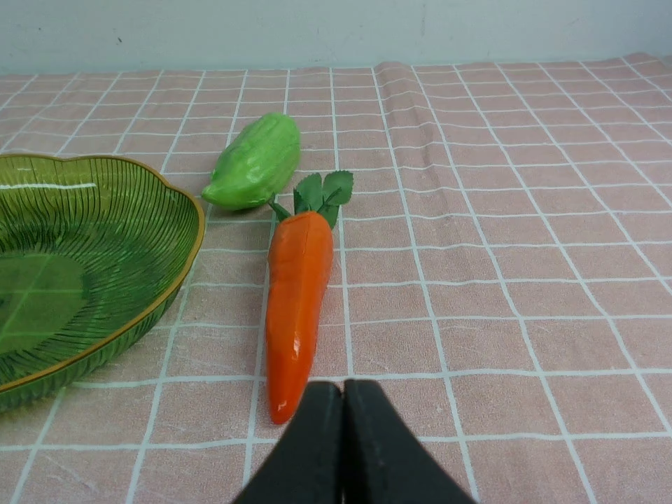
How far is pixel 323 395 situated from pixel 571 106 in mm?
611

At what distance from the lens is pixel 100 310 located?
369 millimetres

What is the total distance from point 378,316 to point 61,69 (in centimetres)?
56.0

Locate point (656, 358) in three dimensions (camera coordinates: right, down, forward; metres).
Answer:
(0.168, 0.056, 0.337)

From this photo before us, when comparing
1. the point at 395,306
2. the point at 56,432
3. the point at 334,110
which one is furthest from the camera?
the point at 334,110

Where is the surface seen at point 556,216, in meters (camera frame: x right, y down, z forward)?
(0.159, -0.025, 0.463)

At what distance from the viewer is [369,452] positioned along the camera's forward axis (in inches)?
3.46

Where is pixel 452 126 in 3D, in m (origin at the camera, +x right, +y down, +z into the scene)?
(0.109, -0.118, 0.602)

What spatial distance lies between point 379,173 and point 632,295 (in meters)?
0.21

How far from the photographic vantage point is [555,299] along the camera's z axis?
38.0cm

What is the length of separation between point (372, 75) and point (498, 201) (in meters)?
0.30

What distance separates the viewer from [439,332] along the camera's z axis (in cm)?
35.3

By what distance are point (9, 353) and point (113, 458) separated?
10.2 cm

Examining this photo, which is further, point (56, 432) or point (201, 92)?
point (201, 92)

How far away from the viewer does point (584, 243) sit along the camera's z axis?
1.422ft

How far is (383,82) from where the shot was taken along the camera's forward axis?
2.305 feet

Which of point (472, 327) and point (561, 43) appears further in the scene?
point (561, 43)

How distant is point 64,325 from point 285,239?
0.14 meters

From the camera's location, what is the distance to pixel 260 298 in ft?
1.25

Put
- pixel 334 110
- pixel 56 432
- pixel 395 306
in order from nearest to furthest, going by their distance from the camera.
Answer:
1. pixel 56 432
2. pixel 395 306
3. pixel 334 110

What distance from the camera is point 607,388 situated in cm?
31.9

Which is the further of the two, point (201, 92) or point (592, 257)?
point (201, 92)

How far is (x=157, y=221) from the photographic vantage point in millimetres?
421
